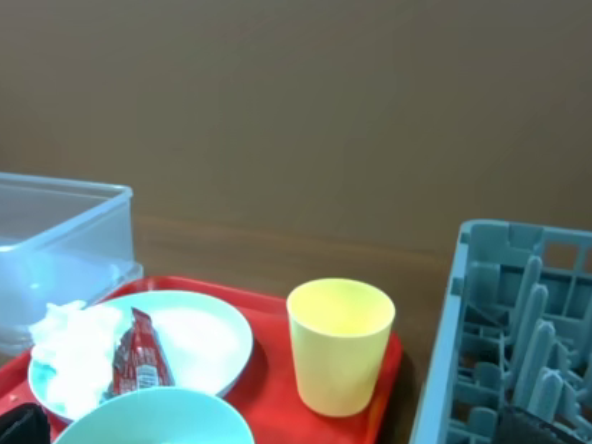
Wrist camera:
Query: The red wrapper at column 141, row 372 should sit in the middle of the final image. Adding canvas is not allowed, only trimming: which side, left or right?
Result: right
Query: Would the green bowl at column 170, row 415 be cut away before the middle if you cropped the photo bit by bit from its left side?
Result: yes
